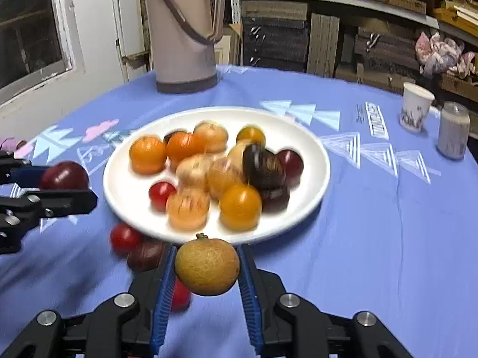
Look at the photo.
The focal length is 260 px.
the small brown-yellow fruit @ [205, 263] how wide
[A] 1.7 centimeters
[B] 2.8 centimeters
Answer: [B] 2.8 centimeters
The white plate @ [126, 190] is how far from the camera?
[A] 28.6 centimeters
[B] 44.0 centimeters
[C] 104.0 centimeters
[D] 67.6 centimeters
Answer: [A] 28.6 centimeters
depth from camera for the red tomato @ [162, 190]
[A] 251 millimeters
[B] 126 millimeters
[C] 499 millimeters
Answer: [A] 251 millimeters
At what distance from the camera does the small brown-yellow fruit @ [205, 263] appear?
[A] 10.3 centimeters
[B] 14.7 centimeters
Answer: [A] 10.3 centimeters
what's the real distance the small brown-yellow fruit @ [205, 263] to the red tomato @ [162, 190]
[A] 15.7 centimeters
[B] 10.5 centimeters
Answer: [A] 15.7 centimeters
